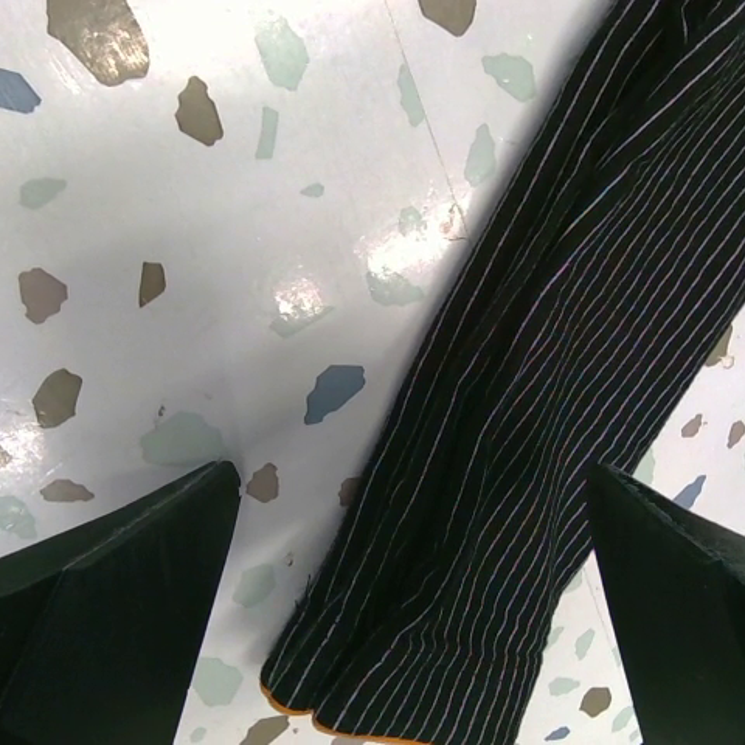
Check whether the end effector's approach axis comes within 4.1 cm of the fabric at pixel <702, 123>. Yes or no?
no
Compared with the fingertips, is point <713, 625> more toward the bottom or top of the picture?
bottom
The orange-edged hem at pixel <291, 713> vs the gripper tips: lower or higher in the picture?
lower
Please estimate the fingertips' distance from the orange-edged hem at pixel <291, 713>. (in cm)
around 8.5 cm
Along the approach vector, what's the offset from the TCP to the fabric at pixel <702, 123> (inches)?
around 3.2 in
